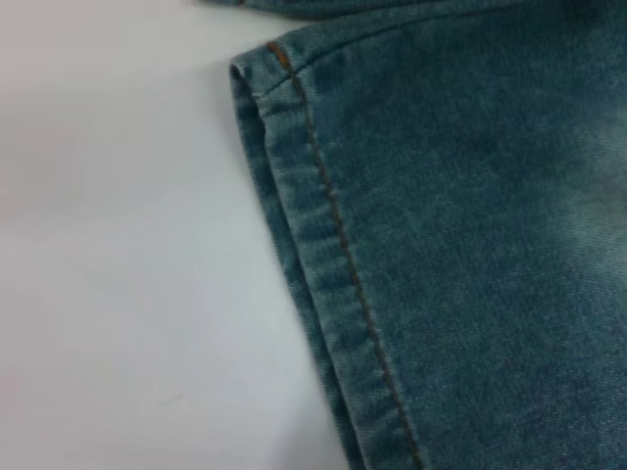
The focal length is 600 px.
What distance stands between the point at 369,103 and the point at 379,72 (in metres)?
0.010

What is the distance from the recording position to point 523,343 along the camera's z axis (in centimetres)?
19.7

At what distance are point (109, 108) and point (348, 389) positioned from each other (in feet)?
0.421

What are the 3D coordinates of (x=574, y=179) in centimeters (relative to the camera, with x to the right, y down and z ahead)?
(8.8, -1.9, 19.7)

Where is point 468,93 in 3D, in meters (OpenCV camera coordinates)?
(0.054, -0.048, 0.201)

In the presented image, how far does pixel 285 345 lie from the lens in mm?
204

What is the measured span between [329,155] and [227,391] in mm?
88

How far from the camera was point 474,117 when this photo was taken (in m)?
0.201

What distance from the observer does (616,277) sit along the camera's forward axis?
19.6 centimetres

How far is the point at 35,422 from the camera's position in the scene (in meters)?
0.209

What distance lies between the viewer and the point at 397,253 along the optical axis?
0.201 m

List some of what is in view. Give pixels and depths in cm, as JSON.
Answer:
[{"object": "stitched hem", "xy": [323, 256], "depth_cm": 20.2}]

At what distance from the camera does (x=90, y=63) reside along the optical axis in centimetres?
21.4

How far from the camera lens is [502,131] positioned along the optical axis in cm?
20.0
